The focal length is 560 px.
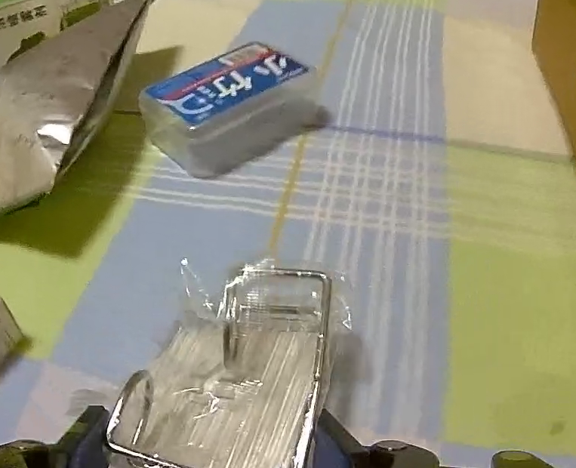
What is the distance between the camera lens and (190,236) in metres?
0.24

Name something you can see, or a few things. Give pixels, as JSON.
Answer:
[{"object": "plastic-wrapped wire rack", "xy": [247, 390]}]

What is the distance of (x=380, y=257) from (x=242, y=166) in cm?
8.4

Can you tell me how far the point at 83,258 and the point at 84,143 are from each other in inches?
2.07

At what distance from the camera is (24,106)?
0.788 feet

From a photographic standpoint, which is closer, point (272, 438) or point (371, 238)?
point (272, 438)

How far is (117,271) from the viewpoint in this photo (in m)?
0.22

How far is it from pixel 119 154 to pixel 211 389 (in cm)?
17.9

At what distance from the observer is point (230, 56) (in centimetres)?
29.1

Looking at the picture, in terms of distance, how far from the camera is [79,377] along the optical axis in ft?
0.61

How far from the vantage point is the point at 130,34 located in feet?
0.95

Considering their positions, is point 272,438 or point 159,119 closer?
point 272,438

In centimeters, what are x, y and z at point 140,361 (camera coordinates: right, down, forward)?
(-5.1, 4.4, 19.0)

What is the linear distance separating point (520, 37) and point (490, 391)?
0.30m

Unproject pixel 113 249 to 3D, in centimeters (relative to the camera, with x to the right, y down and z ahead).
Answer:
(-7.3, 0.6, 23.1)

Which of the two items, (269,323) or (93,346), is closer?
(269,323)

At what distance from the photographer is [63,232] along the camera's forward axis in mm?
239

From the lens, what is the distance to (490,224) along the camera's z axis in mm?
241
